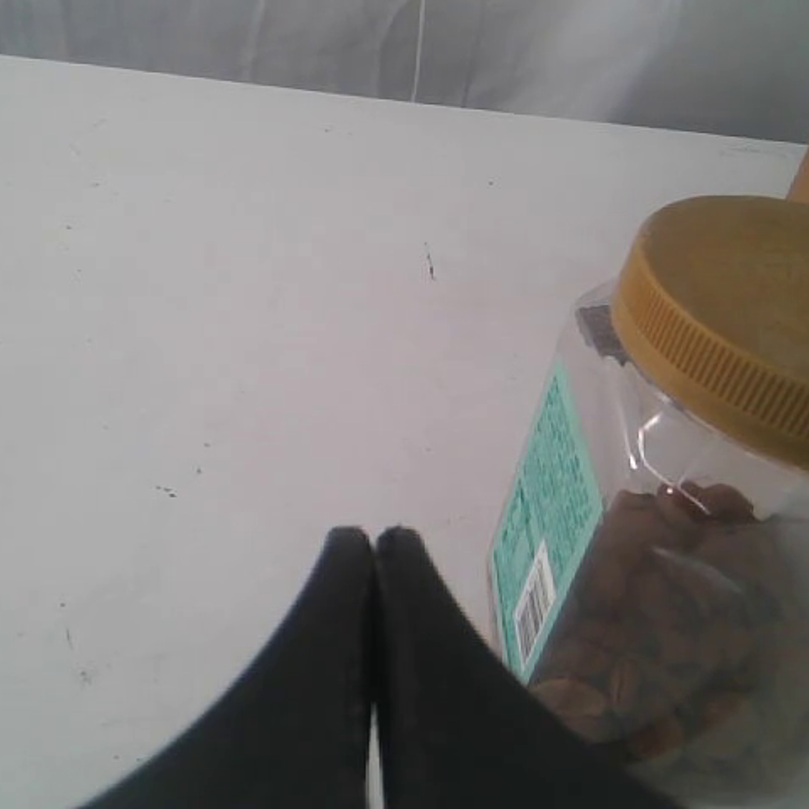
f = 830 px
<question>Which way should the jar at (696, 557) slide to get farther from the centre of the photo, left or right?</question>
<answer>right</answer>
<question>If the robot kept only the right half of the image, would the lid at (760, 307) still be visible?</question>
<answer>yes</answer>
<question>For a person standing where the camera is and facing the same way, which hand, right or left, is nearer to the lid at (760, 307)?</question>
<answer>right</answer>
